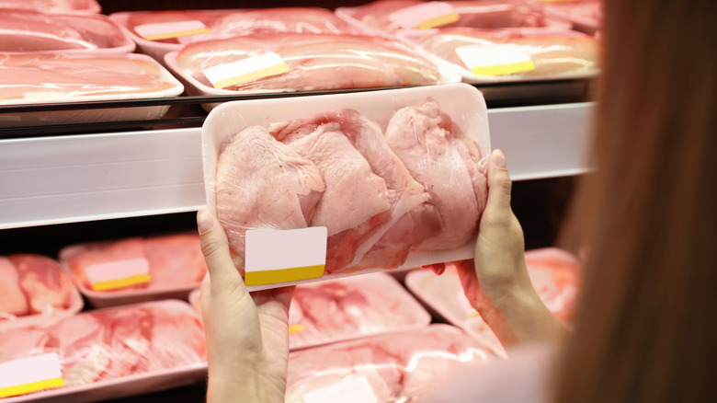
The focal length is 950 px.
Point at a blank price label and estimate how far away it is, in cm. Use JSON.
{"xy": [245, 70], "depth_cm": 84.6}
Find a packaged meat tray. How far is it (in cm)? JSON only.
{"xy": [300, 64], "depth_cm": 85.9}
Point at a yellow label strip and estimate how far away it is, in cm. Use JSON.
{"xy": [283, 275], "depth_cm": 74.4}
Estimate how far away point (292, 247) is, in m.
0.74
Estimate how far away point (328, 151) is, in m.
0.77
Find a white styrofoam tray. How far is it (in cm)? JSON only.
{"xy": [369, 108], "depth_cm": 80.5}
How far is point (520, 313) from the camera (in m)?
0.83
